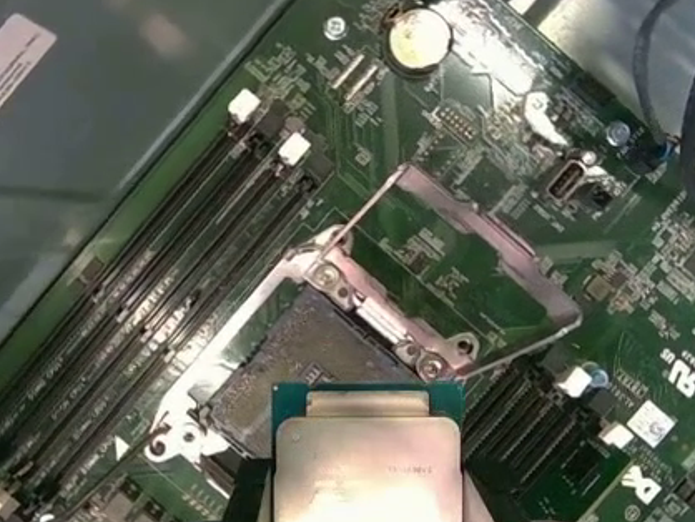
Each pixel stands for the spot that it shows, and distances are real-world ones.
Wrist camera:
Prompt: How much is the distance from the point at (x=551, y=479) to the point at (x=65, y=49)?
Response: 8 inches

Prompt: What's the distance from my viewpoint to the cpu at (x=366, y=499)?
Response: 6 inches

Prompt: From the camera's point of view, which is nearer: the point at (x=368, y=499) or the point at (x=65, y=49)?
Response: The point at (x=65, y=49)

Prompt: How far away from the viewer does the point at (x=5, y=50) sit?
Response: 4 inches

Prompt: The point at (x=202, y=0) is how far from the camera?
Response: 6 inches

Prompt: How far from the camera would you say the point at (x=551, y=479) is?
Response: 9 inches

Prompt: Next: the point at (x=604, y=235) or the point at (x=127, y=52), which is closer to the camera?
Response: The point at (x=127, y=52)

